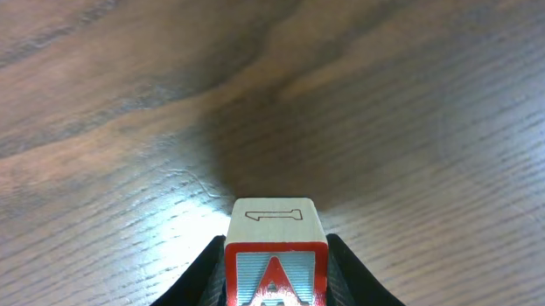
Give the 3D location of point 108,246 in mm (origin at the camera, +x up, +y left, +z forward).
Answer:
(-37, 65, 112)

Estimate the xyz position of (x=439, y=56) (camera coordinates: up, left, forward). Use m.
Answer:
(0.033, -0.057, 0.097)

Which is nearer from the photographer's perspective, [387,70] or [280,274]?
[280,274]

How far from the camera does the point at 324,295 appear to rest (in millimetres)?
79

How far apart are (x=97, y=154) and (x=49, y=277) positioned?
0.192ft

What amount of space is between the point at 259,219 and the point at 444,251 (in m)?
0.082

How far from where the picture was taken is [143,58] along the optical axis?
95 mm

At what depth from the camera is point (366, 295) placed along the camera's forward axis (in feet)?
0.200

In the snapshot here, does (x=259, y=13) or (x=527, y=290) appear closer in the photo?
(x=259, y=13)

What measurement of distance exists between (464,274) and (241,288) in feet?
0.329

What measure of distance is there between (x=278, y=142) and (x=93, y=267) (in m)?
0.091

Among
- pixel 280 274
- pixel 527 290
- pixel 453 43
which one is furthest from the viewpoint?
pixel 527 290

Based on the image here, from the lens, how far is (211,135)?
0.334 ft

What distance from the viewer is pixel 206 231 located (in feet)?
0.364

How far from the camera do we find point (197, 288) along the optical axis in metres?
0.064

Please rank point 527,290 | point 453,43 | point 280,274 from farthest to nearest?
1. point 527,290
2. point 453,43
3. point 280,274

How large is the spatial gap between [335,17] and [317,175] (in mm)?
55

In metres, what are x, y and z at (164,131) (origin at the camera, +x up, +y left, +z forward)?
(0.008, 0.038, 0.101)

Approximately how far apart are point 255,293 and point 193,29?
83 mm

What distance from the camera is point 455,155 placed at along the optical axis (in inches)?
4.16

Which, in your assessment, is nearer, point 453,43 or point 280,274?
point 280,274

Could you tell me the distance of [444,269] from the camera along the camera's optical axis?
118mm

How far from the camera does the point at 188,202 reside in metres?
0.108
